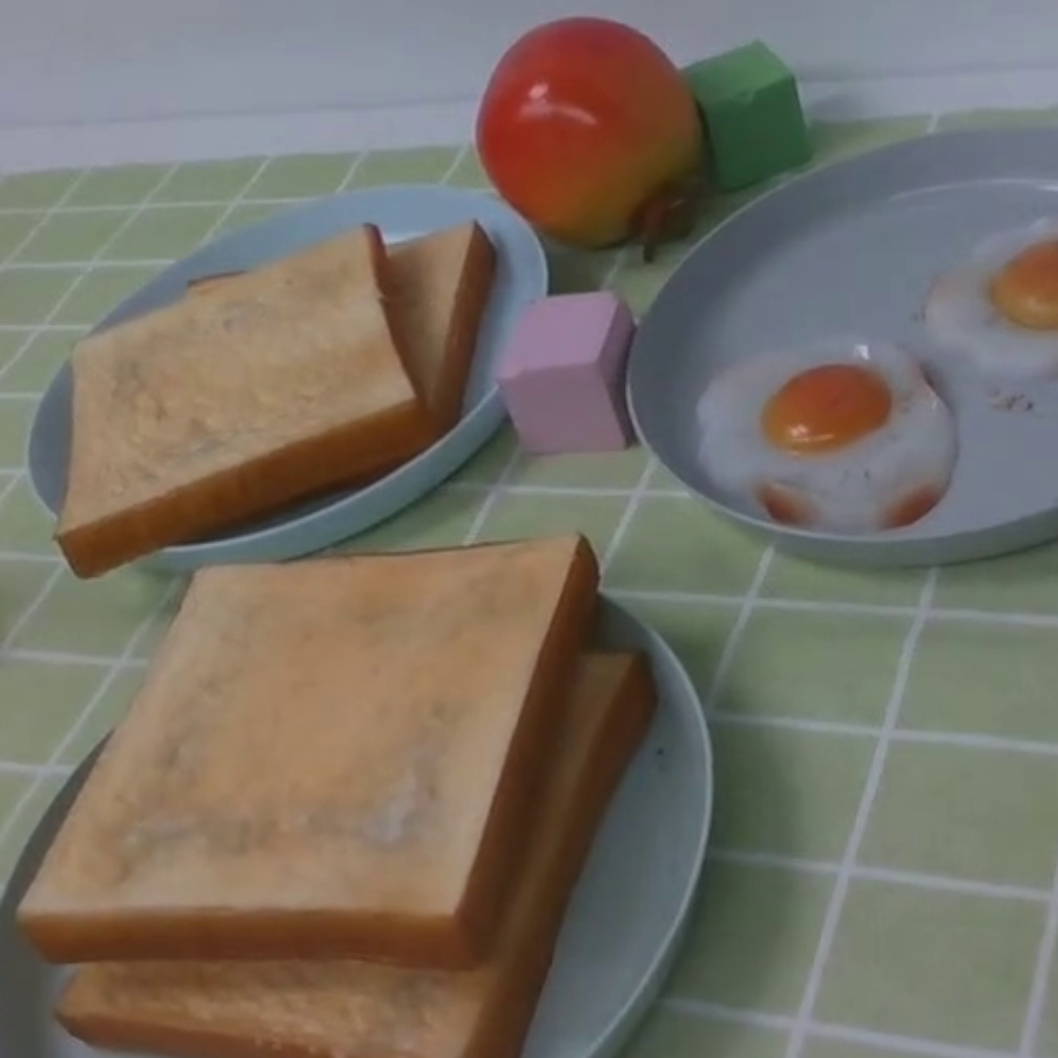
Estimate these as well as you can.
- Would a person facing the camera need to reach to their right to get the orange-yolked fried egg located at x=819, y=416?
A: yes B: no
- B
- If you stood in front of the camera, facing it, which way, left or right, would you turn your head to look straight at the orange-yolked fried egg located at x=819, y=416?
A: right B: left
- B
